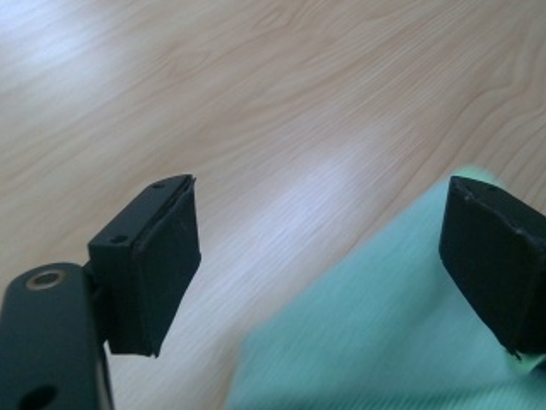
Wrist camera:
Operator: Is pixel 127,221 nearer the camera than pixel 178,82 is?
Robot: yes
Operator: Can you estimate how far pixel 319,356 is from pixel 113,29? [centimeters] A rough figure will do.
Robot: 24
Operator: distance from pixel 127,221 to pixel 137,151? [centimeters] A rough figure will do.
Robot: 14
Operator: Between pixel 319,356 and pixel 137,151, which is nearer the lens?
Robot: pixel 319,356
